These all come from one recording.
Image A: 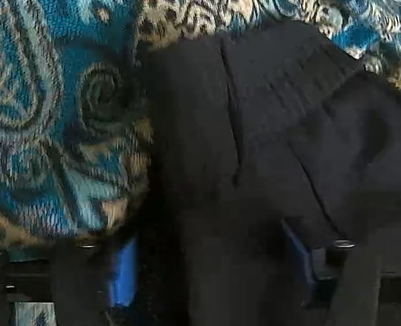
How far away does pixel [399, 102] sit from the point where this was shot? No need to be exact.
8 inches
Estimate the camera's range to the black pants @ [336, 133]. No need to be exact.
7 inches
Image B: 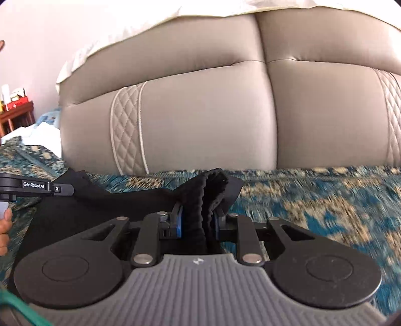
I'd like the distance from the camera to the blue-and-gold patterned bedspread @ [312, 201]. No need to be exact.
10 inches
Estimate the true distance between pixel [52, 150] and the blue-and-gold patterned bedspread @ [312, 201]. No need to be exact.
27 inches
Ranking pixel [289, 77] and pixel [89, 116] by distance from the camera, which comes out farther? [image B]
pixel [89, 116]
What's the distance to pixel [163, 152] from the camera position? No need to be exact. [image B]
16 inches
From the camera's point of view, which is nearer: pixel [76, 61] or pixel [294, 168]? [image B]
pixel [294, 168]
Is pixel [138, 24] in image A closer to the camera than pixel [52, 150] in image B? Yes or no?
yes
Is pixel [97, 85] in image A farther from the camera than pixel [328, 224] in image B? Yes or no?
no
